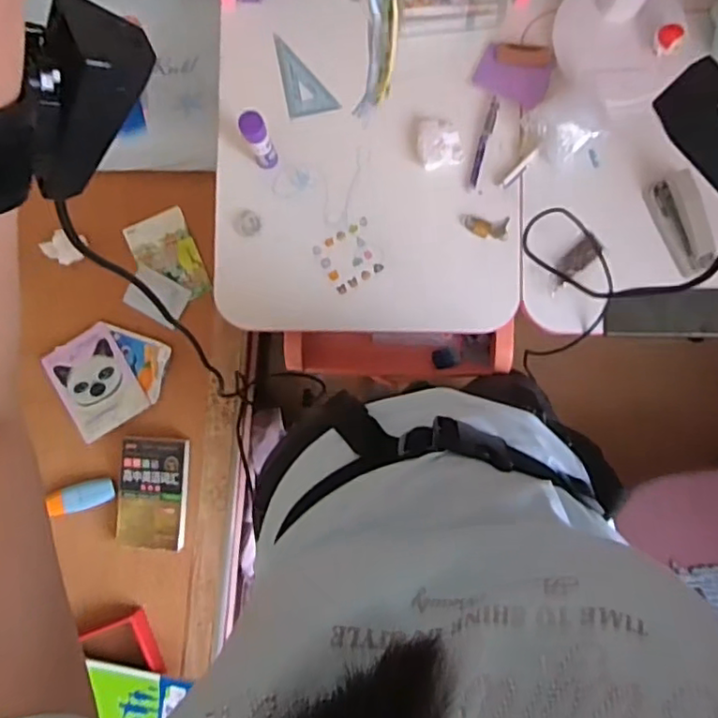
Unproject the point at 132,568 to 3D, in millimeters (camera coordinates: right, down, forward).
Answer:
(-355, 328, 947)

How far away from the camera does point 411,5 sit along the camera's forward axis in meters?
0.78

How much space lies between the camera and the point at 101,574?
0.97 m

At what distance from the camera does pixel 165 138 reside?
916 mm

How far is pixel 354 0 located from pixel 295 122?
0.19 m

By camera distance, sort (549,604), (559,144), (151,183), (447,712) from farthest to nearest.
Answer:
1. (151,183)
2. (559,144)
3. (549,604)
4. (447,712)

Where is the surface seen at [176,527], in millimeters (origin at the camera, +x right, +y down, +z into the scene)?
(-286, 264, 947)

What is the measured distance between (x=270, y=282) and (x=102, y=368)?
0.36m

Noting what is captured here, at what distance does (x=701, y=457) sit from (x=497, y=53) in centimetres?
107.0

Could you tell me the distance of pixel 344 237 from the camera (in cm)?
80.1

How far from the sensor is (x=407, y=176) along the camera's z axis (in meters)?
0.79

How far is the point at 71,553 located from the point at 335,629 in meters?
0.86

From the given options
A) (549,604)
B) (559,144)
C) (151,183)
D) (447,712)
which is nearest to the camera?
(447,712)

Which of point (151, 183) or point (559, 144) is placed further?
point (151, 183)

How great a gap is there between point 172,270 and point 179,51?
33.8 cm

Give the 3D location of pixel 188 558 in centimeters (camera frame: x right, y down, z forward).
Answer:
(-27.0, 31.6, 96.0)

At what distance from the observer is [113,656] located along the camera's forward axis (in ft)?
2.98

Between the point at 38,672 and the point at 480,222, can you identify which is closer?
the point at 38,672

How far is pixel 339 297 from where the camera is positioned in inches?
31.46

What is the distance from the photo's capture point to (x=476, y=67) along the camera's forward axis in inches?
31.78

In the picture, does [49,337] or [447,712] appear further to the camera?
[49,337]

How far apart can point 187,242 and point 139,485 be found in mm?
392

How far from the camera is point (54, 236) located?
3.133 ft
